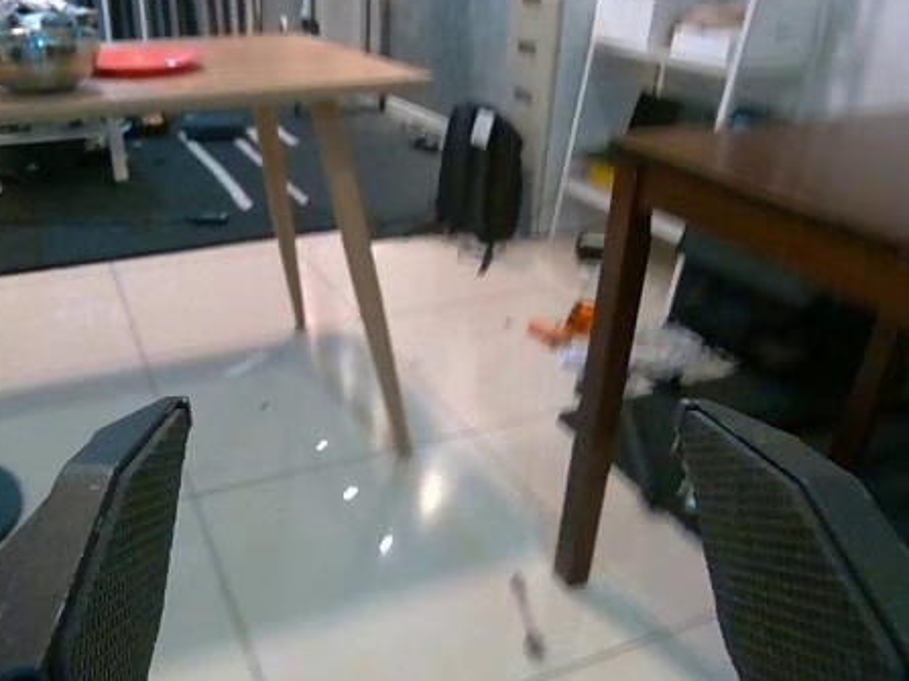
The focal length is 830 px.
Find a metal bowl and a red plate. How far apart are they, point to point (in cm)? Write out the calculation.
Metal bowl: at (29, 59), depth ~ 103.8 cm
Red plate: at (120, 59), depth ~ 124.0 cm
Gap across the image ~ 8.8 cm
Depth gap = 124.0 - 103.8 = 20.2 cm
Distance = sqrt(gap across the image**2 + depth gap**2) = sqrt(8.8**2 + 20.2**2) = 22.0 cm
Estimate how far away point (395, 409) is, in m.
1.487
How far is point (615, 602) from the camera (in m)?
1.171
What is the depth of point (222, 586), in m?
1.190
